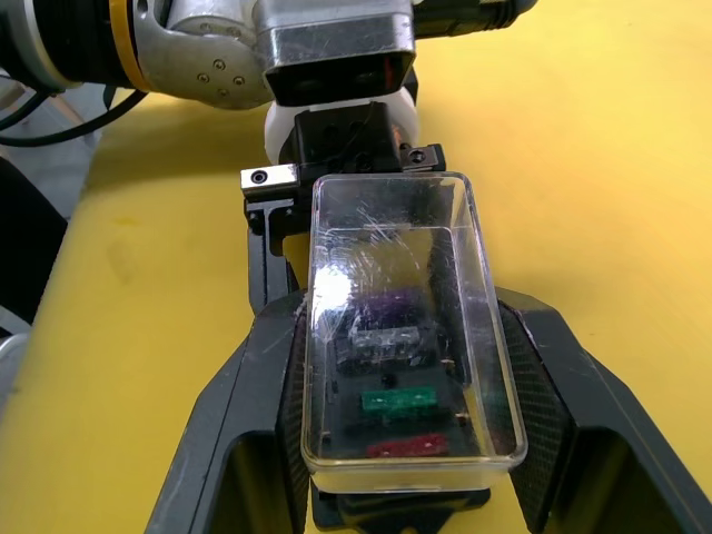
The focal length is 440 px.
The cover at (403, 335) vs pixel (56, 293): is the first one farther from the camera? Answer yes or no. No
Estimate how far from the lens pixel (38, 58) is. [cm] Approximately 19.1 centimeters
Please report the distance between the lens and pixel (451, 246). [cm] Approximately 9.7 centimeters
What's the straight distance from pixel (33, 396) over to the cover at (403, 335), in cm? Approximately 14.9 centimeters
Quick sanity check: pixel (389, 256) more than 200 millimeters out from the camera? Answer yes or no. No
